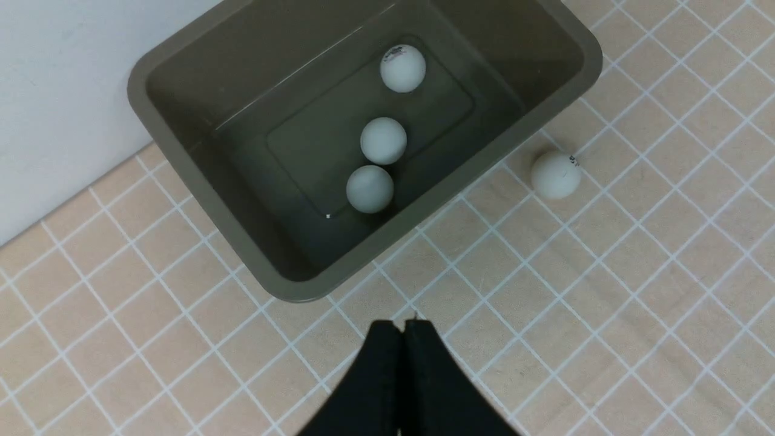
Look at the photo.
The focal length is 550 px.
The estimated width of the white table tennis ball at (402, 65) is 4 cm.
